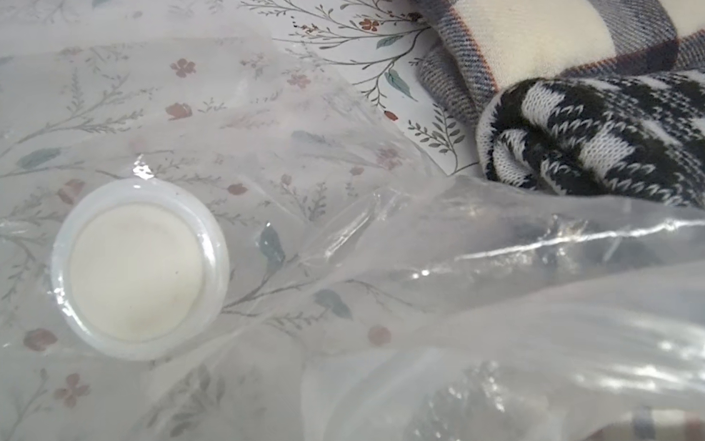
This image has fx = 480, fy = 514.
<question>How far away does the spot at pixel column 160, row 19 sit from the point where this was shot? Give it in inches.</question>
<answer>Approximately 12.8 in.</answer>
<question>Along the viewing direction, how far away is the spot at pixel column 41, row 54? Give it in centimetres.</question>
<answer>Approximately 28.5 cm.</answer>
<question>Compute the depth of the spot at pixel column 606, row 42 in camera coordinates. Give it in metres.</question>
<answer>Approximately 0.291 m.</answer>
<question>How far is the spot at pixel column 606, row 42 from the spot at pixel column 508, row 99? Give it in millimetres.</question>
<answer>Approximately 94 mm.</answer>
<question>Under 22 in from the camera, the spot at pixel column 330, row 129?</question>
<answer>Yes.</answer>
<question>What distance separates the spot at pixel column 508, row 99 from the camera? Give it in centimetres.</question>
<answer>Approximately 24.7 cm.</answer>
